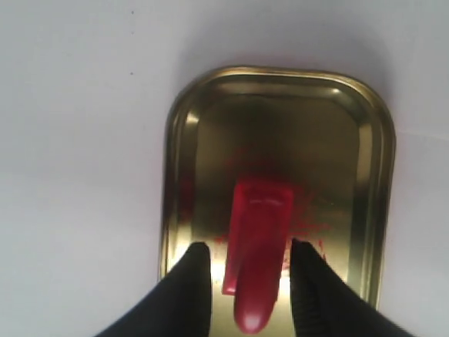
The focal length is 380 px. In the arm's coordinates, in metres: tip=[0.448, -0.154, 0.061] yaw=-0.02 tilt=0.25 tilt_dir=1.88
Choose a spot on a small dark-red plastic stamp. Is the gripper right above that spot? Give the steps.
Small dark-red plastic stamp: at (259, 231)
Where the gripper would land: (250, 269)
Gap right in the picture ≈ 0.002 m
Gap up in the picture ≈ 0.009 m
Picture right, in the arm's axes = (cos(yaw), sin(yaw)) = (cos(-0.02), sin(-0.02)) = (1.000, -0.020)
Picture up, in the arm's axes = (-sin(yaw), cos(yaw)) = (0.020, 1.000)
Move = gap right · picture right + gap up · picture up = 0.002 · (1.000, -0.020) + 0.009 · (0.020, 1.000) = (0.002, 0.009) m
Target = tip + move = (0.448, -0.154) + (0.002, 0.009) = (0.450, -0.145) m
Length of the move = √(0.002² + 0.009²) = 0.009 m
Lined up (within 0.02 m)? 0.009 < 0.02, so yes
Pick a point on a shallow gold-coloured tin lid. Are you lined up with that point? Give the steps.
Shallow gold-coloured tin lid: at (380, 153)
Where the gripper would land: (250, 269)
Gap right in the picture ≈ 0.048 m
Gap up in the picture ≈ 0.033 m
Picture right, in the arm's axes = (cos(yaw), sin(yaw)) = (cos(-0.02), sin(-0.02)) = (1.000, -0.020)
Picture up, in the arm's axes = (-sin(yaw), cos(yaw)) = (0.020, 1.000)
Move = gap right · picture right + gap up · picture up = 0.048 · (1.000, -0.020) + 0.033 · (0.020, 1.000) = (0.049, 0.032) m
Target = tip + move = (0.448, -0.154) + (0.049, 0.032) = (0.497, -0.122) m
Length of the move = √(0.049² + 0.032²) = 0.059 m
Lined up (within 0.02 m)? 0.059 ≥ 0.02, so no
